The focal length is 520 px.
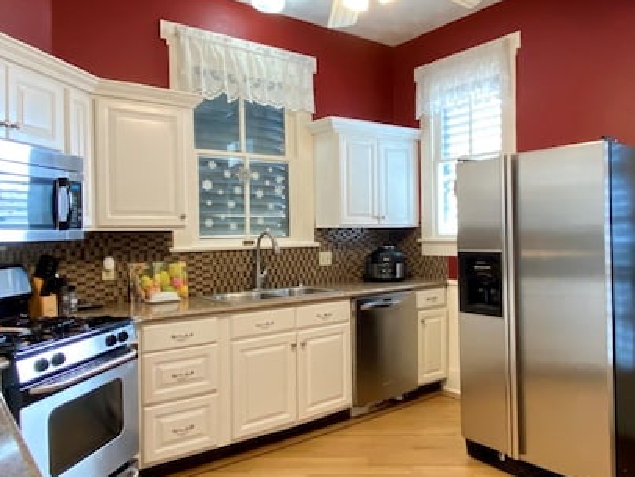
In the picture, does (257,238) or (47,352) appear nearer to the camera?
(47,352)

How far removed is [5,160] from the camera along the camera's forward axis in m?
2.36

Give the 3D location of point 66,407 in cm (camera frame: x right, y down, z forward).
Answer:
(-98, 67, 224)

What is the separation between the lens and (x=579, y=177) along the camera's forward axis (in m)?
2.21

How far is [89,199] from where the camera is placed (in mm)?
2908

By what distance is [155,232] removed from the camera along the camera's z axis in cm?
337

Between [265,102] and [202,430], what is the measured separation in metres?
2.22

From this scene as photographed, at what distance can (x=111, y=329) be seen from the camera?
248cm

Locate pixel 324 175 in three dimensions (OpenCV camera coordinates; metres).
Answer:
(0.07, -0.47, 3.98)

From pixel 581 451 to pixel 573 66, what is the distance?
89.7 inches

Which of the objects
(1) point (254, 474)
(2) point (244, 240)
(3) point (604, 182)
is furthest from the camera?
(2) point (244, 240)

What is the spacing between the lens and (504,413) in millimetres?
2602

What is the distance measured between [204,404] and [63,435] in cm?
79

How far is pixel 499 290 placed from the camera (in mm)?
2638

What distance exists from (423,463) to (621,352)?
1.25 m

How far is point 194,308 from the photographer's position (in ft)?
9.62

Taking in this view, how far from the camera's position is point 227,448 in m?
3.13

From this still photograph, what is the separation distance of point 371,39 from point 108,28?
2040 millimetres

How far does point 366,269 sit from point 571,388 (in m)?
2.14

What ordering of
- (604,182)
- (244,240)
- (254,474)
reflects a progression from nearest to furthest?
(604,182) < (254,474) < (244,240)

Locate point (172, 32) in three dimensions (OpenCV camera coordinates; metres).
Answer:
(-0.90, -1.31, 3.48)

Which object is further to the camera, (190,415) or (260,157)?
(260,157)
